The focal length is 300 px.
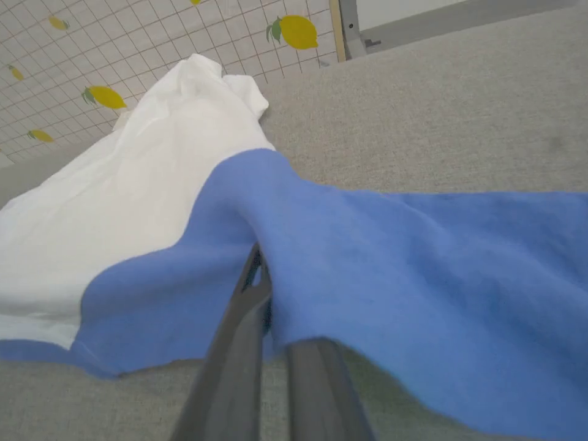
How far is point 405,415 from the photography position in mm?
131

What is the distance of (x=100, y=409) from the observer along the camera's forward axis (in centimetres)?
16.4

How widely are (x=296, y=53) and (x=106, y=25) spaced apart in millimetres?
484

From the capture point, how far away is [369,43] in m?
0.939

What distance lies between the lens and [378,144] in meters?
0.223

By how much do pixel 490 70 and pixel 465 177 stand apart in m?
0.119

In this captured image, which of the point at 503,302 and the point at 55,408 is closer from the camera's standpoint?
the point at 503,302

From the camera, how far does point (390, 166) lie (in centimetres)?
20.8

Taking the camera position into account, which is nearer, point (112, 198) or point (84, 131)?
point (112, 198)

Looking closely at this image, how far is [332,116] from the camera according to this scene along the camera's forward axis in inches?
10.20

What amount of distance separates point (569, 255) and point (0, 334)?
13.06 inches

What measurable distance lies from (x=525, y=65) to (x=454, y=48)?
0.064 m

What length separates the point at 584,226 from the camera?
142 mm

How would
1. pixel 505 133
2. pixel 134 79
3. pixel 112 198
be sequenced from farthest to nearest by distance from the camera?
1. pixel 134 79
2. pixel 112 198
3. pixel 505 133

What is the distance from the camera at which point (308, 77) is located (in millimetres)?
322

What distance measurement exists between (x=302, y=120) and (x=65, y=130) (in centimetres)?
106.8

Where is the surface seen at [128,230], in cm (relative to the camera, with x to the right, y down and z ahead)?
(-12.6, 0.8, 22.0)

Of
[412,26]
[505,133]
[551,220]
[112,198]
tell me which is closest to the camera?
[551,220]

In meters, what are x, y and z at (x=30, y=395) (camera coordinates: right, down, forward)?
(-0.175, 0.117, 0.179)

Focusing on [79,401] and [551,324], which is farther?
[79,401]

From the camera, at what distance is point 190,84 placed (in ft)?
1.012

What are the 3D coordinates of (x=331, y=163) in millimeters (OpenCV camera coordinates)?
(26, -41, 225)

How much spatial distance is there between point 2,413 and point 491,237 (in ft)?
1.032
